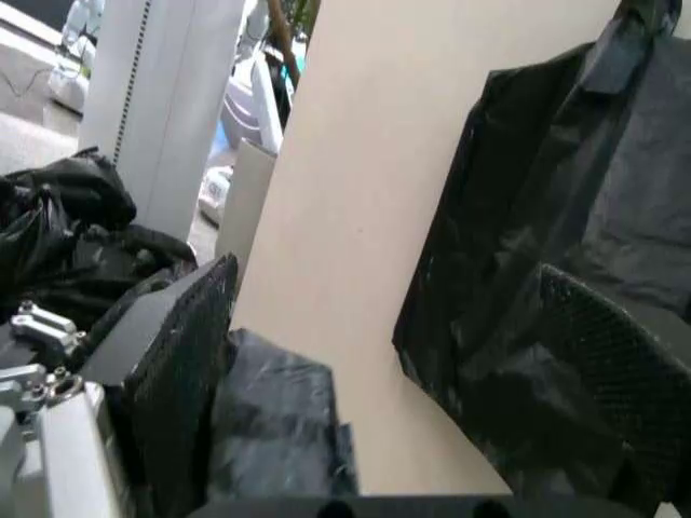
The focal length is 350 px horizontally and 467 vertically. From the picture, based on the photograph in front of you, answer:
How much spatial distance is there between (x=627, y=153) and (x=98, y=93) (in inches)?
52.31

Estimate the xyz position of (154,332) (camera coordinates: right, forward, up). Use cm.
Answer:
(-4.1, 7.7, -1.2)

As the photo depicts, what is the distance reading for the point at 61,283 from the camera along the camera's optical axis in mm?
784

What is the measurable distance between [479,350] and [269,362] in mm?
333

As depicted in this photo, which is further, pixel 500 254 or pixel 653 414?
pixel 500 254

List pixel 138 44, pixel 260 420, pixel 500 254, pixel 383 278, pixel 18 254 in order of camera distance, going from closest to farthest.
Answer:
pixel 260 420
pixel 500 254
pixel 383 278
pixel 18 254
pixel 138 44

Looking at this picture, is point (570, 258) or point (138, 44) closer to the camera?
point (570, 258)

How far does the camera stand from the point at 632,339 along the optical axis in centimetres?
8.0

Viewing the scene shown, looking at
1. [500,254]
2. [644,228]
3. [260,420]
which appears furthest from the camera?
[500,254]

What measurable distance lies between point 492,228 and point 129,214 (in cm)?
107.9

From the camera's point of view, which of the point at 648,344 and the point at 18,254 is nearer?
the point at 648,344

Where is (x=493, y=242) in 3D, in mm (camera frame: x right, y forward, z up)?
(188, 434, 18)

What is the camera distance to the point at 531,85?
0.41m

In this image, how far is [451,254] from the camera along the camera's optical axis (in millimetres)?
477

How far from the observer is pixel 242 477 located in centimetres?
11.6

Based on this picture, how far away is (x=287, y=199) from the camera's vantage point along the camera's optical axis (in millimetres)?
743

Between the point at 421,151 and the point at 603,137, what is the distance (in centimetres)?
23.8

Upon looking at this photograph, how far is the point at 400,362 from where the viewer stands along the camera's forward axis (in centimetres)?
53.7

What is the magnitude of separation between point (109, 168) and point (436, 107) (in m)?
1.05

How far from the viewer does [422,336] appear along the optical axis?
490 millimetres

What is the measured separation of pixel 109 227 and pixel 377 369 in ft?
2.92

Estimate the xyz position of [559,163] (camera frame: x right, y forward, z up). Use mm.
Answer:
(241, 387, 82)

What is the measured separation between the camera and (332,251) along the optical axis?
25.47 inches
